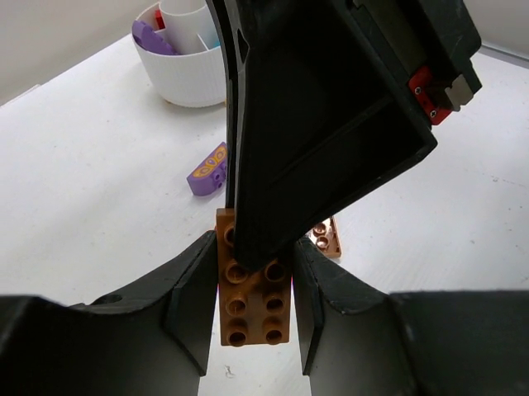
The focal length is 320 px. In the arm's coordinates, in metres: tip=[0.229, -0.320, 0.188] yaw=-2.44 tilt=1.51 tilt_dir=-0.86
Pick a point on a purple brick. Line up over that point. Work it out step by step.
Purple brick: at (207, 179)
Going straight down, the gripper lands at: (254, 237)
Error right in the picture ≈ -0.070 m
Error up in the picture ≈ 0.153 m
Picture right, in the arm's axes = (cos(yaw), sin(yaw)) = (cos(-2.44), sin(-2.44)) = (-0.764, -0.645)
Picture up, in the arm's axes = (-sin(yaw), cos(yaw)) = (0.645, -0.764)
Move = error right × picture right + error up × picture up = -0.070 × (-0.764, -0.645) + 0.153 × (0.645, -0.764) = (0.152, -0.072) m
Target = tip + move = (0.229, -0.320) + (0.152, -0.072) = (0.381, -0.392) m
Length of the move = √(0.152² + (-0.072)²) = 0.168 m
Lined up already (within 0.02 m)? 0.168 ≥ 0.02, so no
